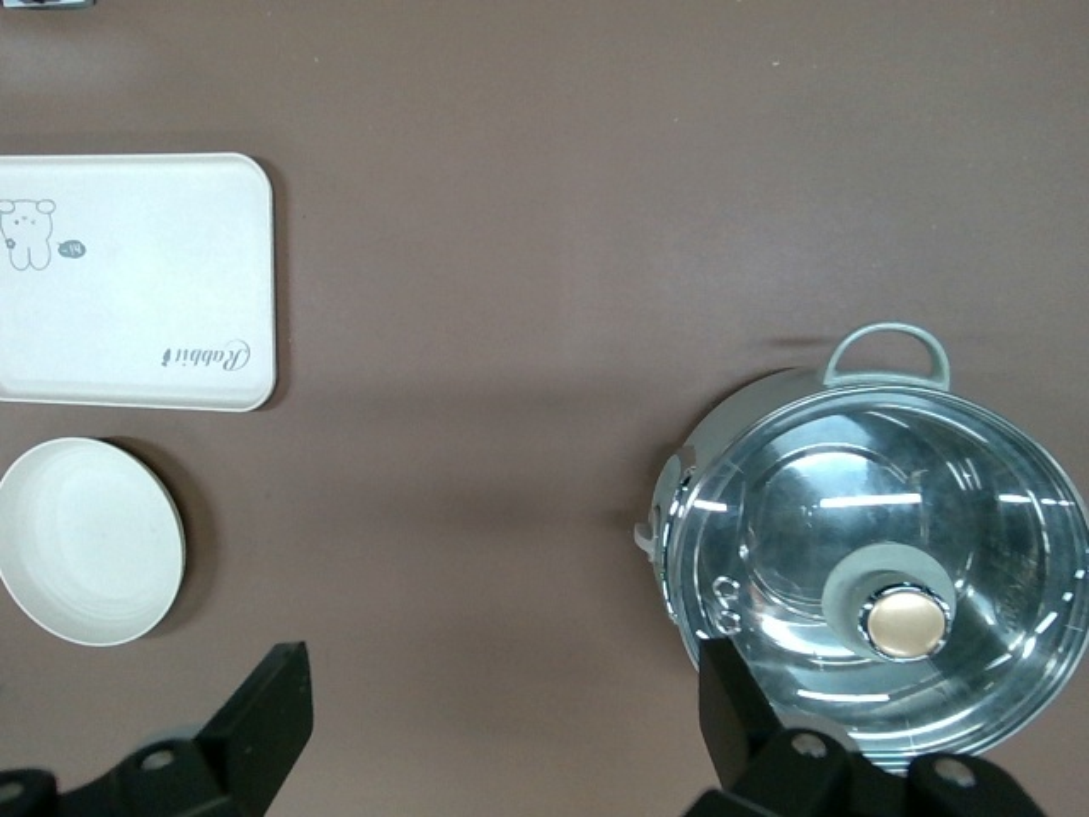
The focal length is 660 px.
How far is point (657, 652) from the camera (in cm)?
55.8
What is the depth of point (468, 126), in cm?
52.8
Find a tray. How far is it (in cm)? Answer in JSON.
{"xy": [131, 279], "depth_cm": 58.6}
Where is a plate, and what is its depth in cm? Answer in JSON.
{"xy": [85, 542], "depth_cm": 62.6}
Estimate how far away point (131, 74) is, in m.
0.566
